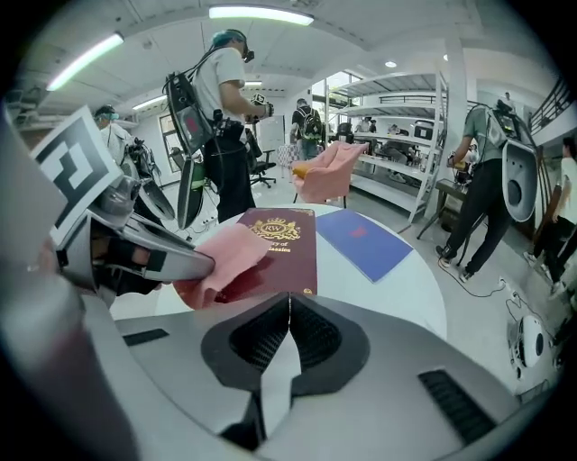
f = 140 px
Query: Check which of the blue folder @ <365, 242> and the spot at <175, 172> is farther from the camera. Use a full sentence.
Result: Of the blue folder @ <365, 242> and the spot at <175, 172>, the one farther from the camera is the spot at <175, 172>.
Query: Which is closer to the camera if you compare the book @ <280, 239> and the cloth @ <221, 262>? Use a full sentence.
Result: Of the book @ <280, 239> and the cloth @ <221, 262>, the shallower in depth is the cloth.
Query: Please tell me whether the worktop @ <397, 289> or the pink armchair @ <326, 172> is farther from the camera. Use a full sentence.
Result: Comparing the pink armchair @ <326, 172> and the worktop @ <397, 289>, the more distant object is the pink armchair.
Query: What depth does the camera see the spot at <241, 308> at (centimeters)? A rough figure will do. Use a full sentence.
Result: The estimated depth of the spot at <241, 308> from the camera is 7 centimeters.
Query: how far away is the spot at <354, 257> from the camera in this shot
Use centimeters. A rough figure will do. Use a full sentence.
Result: From where the picture was taken, the spot at <354, 257> is about 23 centimeters away.
